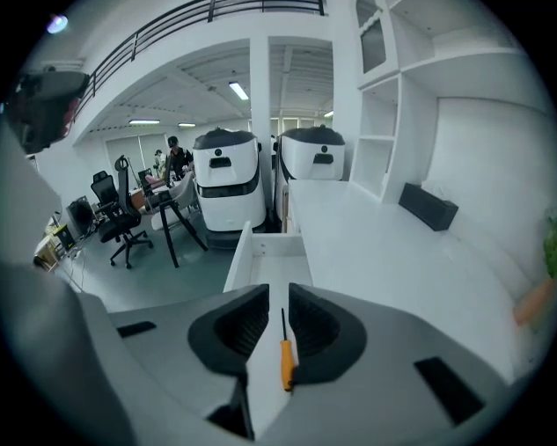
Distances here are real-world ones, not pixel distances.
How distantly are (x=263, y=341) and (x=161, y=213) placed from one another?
1149mm

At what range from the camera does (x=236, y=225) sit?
3.796 feet

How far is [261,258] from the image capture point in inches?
16.40

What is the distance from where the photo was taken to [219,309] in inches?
2.53

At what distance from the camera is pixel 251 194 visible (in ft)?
3.479

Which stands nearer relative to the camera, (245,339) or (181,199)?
(245,339)

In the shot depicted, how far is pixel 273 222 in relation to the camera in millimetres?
1587

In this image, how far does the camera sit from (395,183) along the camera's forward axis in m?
0.401

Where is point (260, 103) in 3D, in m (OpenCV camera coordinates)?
(-0.211, -1.339, 1.172)

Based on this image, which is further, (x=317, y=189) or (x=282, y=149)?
(x=282, y=149)

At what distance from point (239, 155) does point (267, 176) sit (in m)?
0.707

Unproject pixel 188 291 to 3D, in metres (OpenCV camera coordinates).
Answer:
(-0.737, 0.567, 0.903)

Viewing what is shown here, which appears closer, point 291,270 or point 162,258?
point 291,270

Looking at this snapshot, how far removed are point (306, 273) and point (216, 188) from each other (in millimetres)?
930

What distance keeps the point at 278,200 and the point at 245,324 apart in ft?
4.164

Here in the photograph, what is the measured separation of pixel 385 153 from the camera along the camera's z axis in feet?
1.836

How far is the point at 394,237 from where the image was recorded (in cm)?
28.4
